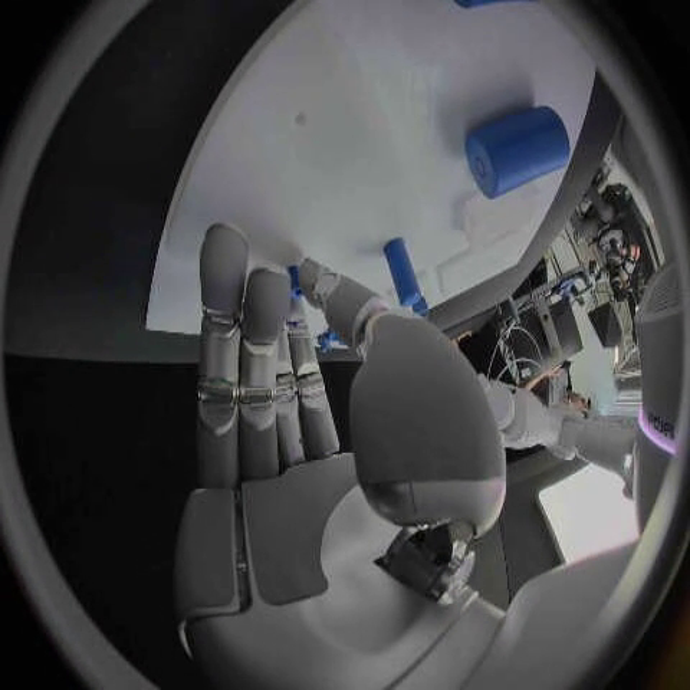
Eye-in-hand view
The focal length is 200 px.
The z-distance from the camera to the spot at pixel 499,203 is 121 mm.
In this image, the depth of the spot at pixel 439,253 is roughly 180 mm.
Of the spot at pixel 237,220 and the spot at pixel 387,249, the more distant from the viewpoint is the spot at pixel 387,249.
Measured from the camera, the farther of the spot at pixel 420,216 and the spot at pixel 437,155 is the spot at pixel 420,216.
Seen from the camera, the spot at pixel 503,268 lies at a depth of 269 mm.
